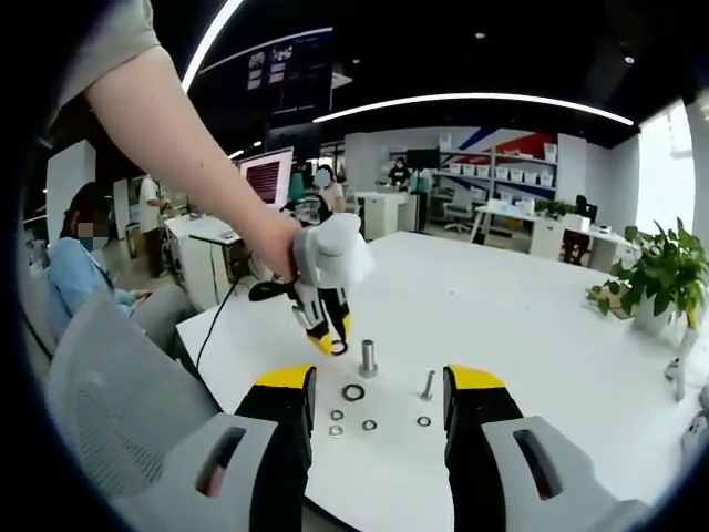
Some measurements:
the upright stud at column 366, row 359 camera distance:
0.35 m
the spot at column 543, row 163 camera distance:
3.87 m
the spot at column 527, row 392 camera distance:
0.28 m
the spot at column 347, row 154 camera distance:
6.23 m
